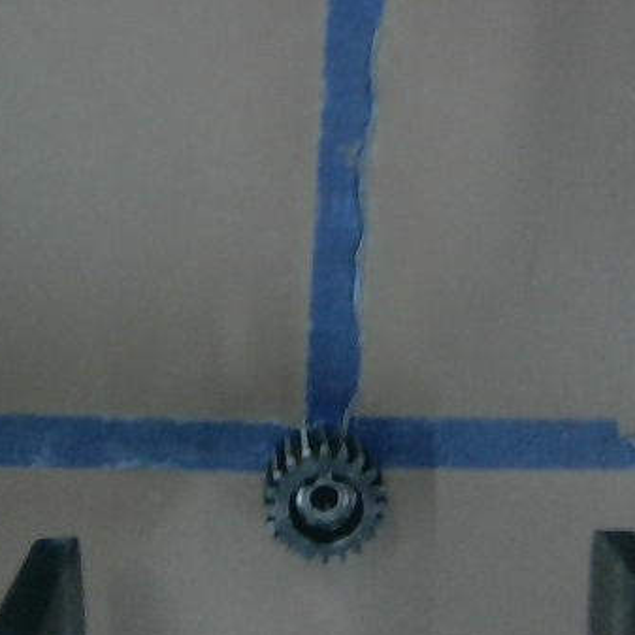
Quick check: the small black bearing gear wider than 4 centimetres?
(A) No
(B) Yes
A
